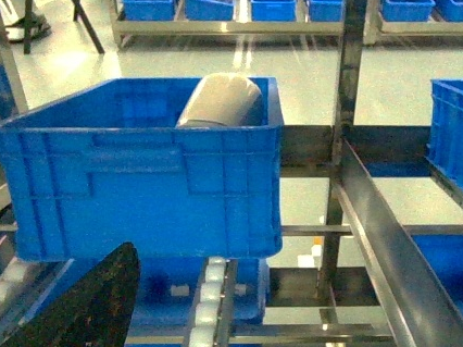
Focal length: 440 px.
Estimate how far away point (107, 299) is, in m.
0.08
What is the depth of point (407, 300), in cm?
47.6
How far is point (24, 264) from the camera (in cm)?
54.4
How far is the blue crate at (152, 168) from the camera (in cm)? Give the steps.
Actual span: about 30.2 cm
Opposite edges: (3, 171), (280, 167)
Span in pixels = sqrt((280 - 3)^2 + (171 - 167)^2) = 277 px
Distance from the camera = focal length * actual span / span in pixels = 440 * 30.2 / 277 = 48.0 cm
